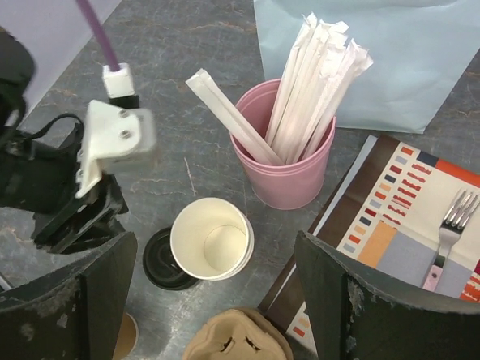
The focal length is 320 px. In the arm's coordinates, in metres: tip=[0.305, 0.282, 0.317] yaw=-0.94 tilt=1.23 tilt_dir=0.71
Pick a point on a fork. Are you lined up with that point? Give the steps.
Fork: pixel (465, 206)
Where the gripper would land if lowered vertically: (269, 286)
Error right in the image ~ 0.250 m
Error up in the image ~ 0.088 m
Image right, in the arm's axes = (cos(yaw), sin(yaw)) = (cos(-0.94), sin(-0.94)) = (0.590, -0.808)
Image up, in the arm's axes = (-sin(yaw), cos(yaw)) = (0.808, 0.590)
Move = error right * image right + error up * image up = 0.250 * (0.590, -0.808) + 0.088 * (0.808, 0.590) = (0.219, -0.150) m
Target = tip + move = (0.305, 0.282) + (0.219, -0.150) = (0.524, 0.132) m
Length of the move = sqrt(0.219**2 + (-0.150)**2) = 0.265 m
Lined up (within 0.02 m)? 0.265 >= 0.02, so no
